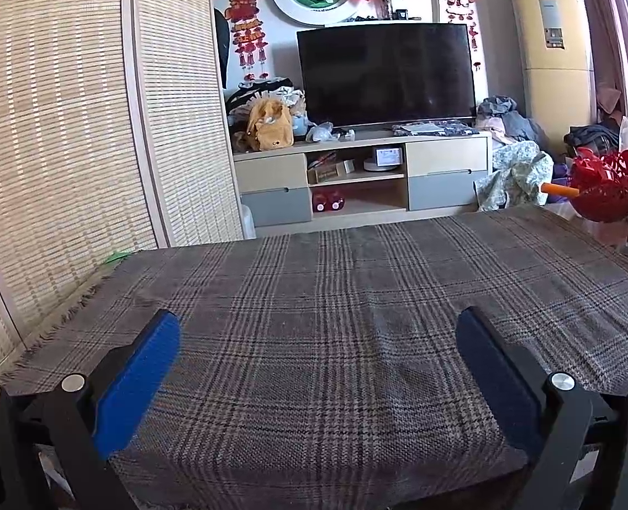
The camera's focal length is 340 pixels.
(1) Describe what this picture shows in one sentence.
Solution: A two-fingered gripper with blue pads is held over a surface covered in a dark plaid cloth, with a woven folding screen on the left and a television on a cluttered low cabinet in the background.
(2) Tell me the distance from the viewpoint to the surface at (564, 151). [centimetres] A rough figure will do. Tell me briefly.
Solution: Close to 154 centimeters.
(3) How far apart are the surface at (241, 128) and the plaid cloth at (320, 328) in real space, point to point? [centimetres] A rough figure will do. Tell me briefly.
Solution: Looks like 160 centimeters.
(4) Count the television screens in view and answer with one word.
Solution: One
(5) Say which is more distant from the camera: the surface at (72, 234) or the surface at (414, 96). Tell me briefly.
Solution: The surface at (414, 96) lies farther out.
(6) Determine whether the plaid cloth at (320, 328) is positioned at a distance of less than 19 centimeters from the camera. Return a boolean.
Solution: false
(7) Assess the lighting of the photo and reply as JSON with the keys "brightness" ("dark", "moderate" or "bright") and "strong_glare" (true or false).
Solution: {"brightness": "moderate", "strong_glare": false}
